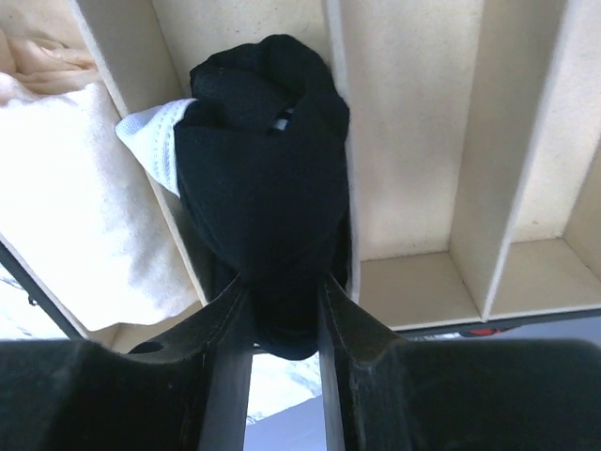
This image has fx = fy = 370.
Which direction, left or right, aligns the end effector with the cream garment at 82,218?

Left.

